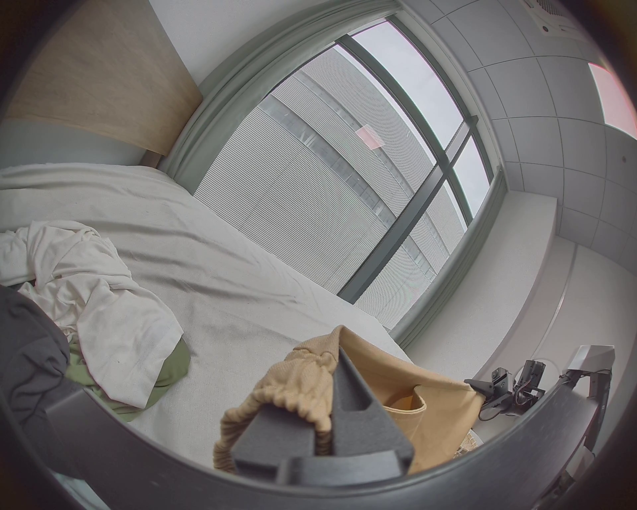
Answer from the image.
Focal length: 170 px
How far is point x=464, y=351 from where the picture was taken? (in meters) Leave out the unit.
1.24
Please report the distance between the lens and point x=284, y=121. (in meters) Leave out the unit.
0.93
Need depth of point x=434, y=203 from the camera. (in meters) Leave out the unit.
1.37
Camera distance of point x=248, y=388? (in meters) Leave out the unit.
0.22
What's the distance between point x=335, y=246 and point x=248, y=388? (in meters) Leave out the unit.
1.14
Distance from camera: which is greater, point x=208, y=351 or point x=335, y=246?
point x=335, y=246
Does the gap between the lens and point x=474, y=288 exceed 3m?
no
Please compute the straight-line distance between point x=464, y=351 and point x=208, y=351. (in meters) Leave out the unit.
2.09
